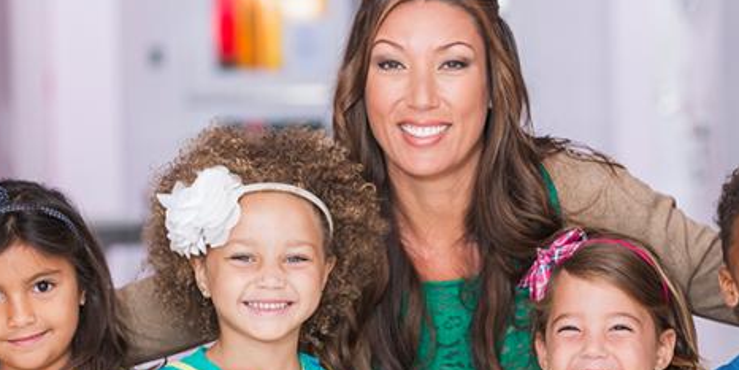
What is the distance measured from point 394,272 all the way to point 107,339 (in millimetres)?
526

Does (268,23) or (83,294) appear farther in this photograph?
(268,23)

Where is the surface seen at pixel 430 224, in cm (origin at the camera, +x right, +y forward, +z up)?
(11, 292, -7)

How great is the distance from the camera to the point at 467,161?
292 cm

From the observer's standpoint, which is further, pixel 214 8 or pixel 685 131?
pixel 214 8

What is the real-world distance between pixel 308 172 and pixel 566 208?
1.82 feet

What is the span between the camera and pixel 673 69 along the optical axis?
5904 mm

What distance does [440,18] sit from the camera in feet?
9.27

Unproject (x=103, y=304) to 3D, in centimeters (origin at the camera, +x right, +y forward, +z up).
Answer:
(-45, 267, -20)

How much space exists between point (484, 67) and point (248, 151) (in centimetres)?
50

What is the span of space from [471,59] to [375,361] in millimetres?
565

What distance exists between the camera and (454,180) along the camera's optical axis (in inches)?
115

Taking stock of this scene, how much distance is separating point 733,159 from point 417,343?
6.77ft

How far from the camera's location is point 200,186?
2494mm

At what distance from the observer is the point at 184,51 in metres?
7.67

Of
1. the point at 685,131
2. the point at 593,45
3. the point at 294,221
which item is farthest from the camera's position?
the point at 593,45

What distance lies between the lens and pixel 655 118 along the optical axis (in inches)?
242

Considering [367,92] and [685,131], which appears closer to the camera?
[367,92]

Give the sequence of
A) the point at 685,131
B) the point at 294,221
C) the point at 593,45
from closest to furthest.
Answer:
the point at 294,221
the point at 685,131
the point at 593,45

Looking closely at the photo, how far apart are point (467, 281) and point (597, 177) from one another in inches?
12.2

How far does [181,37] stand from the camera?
25.2 ft

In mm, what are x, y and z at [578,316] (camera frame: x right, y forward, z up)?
(330, 2485, -208)

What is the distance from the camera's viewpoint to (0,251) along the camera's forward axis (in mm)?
2575
